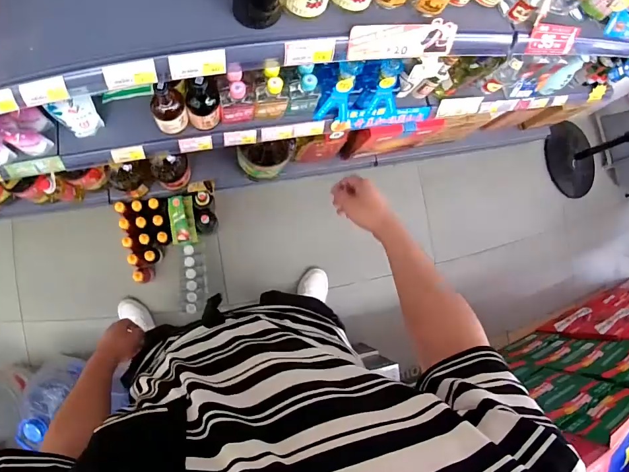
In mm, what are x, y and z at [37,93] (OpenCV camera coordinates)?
(-382, -189, 441)

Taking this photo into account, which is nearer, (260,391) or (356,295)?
(260,391)

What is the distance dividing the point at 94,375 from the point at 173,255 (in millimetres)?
824

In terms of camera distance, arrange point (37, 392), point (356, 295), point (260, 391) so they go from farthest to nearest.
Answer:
point (356, 295)
point (37, 392)
point (260, 391)

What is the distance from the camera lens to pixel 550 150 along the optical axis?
1.642 m

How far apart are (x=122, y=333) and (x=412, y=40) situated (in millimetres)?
653

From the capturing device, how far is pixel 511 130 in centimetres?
147.8

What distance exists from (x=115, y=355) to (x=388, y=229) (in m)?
0.443

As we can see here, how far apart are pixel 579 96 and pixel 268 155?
1.060 m

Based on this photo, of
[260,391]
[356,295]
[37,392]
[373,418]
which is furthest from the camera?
[356,295]

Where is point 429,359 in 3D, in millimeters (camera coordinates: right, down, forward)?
(147, 157, 481)

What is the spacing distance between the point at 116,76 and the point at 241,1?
19.9 centimetres

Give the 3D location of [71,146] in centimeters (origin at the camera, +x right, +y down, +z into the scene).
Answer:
(-53.9, -18.7, 77.2)

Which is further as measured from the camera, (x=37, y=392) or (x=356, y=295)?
(x=356, y=295)

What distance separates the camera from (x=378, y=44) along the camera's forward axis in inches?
21.13

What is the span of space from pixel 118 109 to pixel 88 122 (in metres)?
0.089

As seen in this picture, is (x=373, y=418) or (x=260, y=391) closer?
(x=373, y=418)

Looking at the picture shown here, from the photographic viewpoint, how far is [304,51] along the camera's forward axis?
0.517 meters

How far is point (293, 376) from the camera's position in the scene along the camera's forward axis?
0.342m

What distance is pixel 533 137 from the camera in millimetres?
1525

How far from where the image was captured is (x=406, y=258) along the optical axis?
51.8 centimetres

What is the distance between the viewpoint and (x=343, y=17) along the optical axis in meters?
0.511

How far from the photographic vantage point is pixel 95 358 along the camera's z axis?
1.647ft
